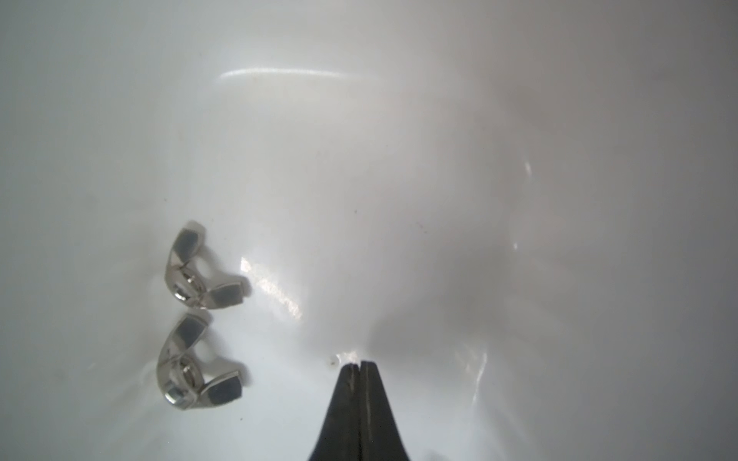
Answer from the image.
1. What is the distance between the camera and the point at (79, 121)?
90 mm
2. What's the distance to the point at (480, 317) from the camera position?
108 mm
3. Which lies at the greater depth: the point at (70, 48) or the point at (190, 401)?
the point at (190, 401)
4. depth from camera for the point at (378, 282)
105 mm
